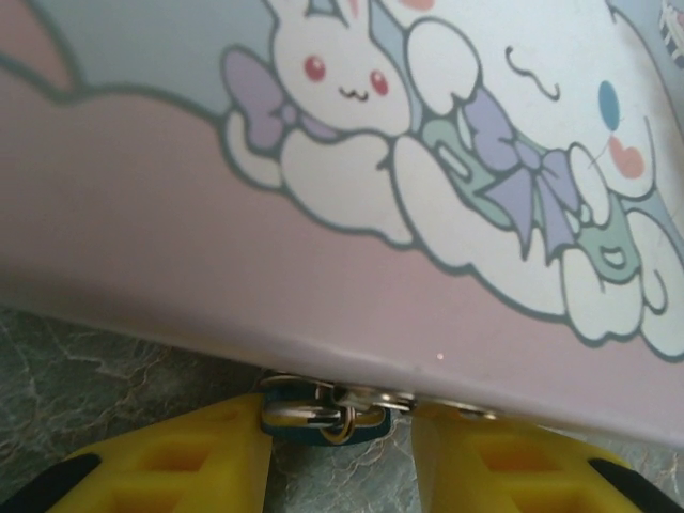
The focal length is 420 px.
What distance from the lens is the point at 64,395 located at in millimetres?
82

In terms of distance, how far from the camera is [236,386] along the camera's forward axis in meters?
0.10

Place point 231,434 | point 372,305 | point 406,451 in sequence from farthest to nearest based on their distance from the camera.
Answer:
point 406,451
point 231,434
point 372,305

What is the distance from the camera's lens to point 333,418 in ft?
0.25

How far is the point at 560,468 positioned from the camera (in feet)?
0.20

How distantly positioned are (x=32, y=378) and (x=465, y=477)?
8.0cm

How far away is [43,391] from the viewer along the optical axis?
0.262 feet

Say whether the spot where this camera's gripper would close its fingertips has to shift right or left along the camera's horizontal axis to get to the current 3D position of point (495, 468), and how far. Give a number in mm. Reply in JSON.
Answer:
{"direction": "right", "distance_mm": 26}

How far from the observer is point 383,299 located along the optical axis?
4.6 cm

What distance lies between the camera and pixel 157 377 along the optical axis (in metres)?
0.09

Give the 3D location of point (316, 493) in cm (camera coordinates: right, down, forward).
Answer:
(-0.5, 5.9, 10.4)

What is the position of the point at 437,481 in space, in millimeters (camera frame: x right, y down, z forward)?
(18, 40, 74)

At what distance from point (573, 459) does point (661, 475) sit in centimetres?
17.9

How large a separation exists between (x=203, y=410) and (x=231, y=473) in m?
0.02

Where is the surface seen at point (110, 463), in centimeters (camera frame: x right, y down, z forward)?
(-3.4, 3.1, 6.2)

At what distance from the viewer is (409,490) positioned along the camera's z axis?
11.8 centimetres

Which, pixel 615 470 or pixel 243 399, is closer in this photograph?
pixel 615 470

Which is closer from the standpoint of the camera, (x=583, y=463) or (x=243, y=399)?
(x=583, y=463)

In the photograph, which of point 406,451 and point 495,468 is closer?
point 495,468

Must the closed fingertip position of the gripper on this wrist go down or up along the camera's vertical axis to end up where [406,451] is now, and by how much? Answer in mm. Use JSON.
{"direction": "down", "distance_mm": 21}

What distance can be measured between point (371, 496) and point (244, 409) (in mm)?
54

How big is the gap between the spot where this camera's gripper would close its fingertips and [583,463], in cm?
4.8

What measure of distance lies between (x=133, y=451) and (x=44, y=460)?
27mm

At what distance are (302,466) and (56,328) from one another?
6.4 centimetres

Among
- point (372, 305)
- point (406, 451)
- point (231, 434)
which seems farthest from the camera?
point (406, 451)

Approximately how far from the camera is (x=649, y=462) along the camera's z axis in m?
0.18

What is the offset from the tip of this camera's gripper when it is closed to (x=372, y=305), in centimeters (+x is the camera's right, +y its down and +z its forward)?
(0.3, -3.0, -4.8)
